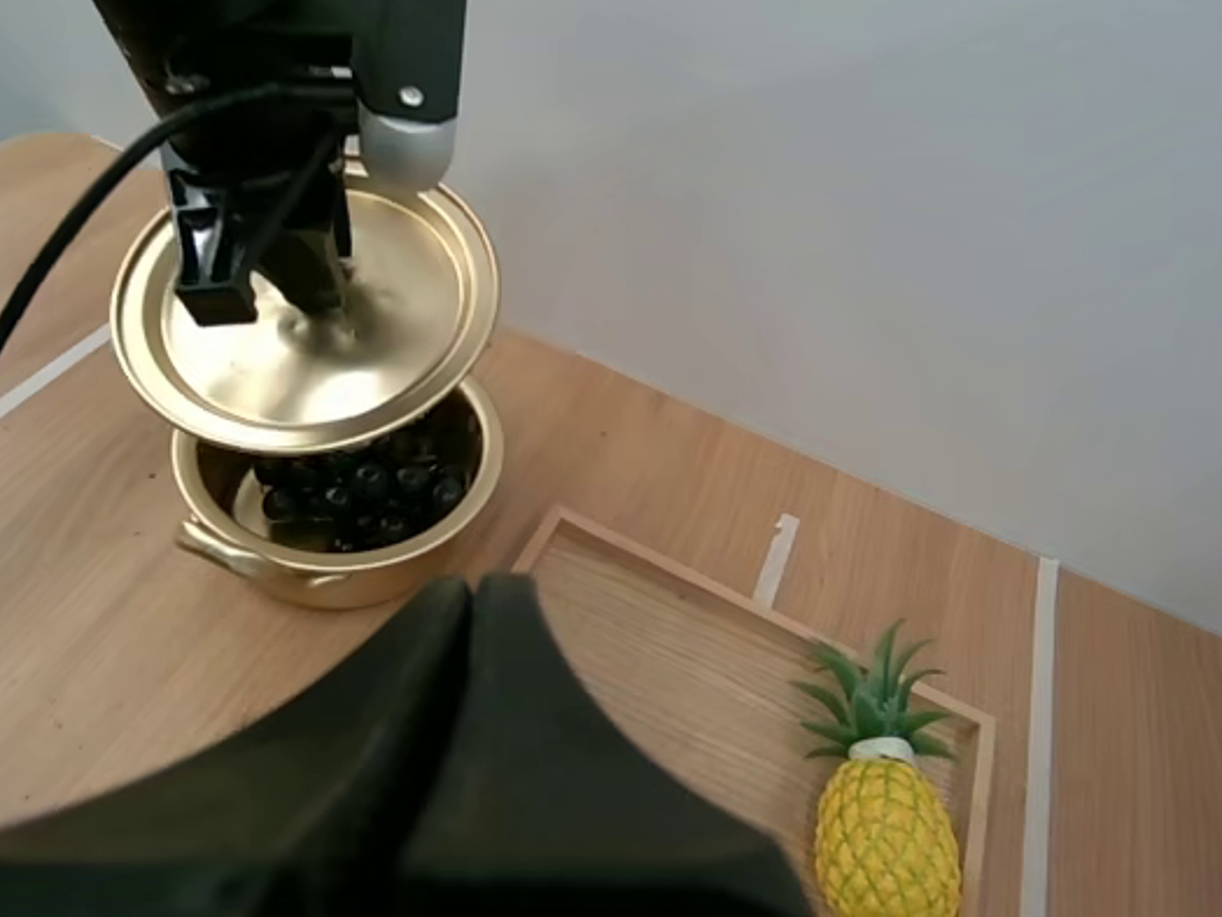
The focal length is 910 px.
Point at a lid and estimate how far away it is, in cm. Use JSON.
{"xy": [288, 381], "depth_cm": 39.1}
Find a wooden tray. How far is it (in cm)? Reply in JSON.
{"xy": [682, 659], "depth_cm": 47.8}
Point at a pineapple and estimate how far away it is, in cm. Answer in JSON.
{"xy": [885, 836], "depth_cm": 37.5}
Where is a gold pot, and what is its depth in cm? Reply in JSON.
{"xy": [227, 530], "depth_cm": 40.9}
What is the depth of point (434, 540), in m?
0.434
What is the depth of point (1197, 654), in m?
0.546
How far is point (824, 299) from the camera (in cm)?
53.8
